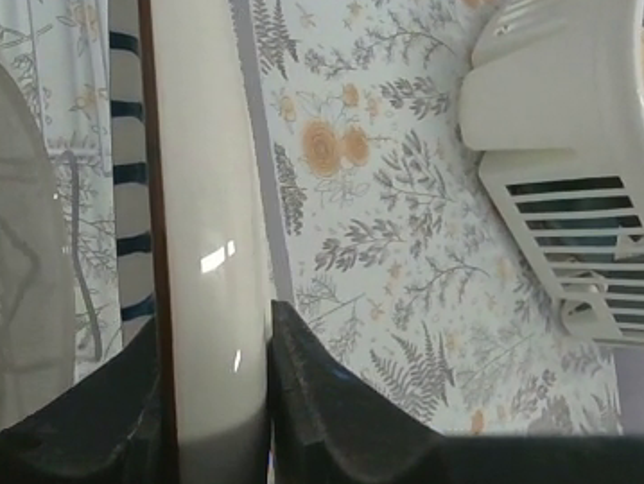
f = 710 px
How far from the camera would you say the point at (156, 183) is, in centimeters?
9.2

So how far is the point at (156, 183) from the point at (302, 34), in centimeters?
41.8

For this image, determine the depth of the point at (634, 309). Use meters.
0.682

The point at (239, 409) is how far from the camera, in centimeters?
9.6

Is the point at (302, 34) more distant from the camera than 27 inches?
No.

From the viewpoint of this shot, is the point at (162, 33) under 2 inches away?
No.

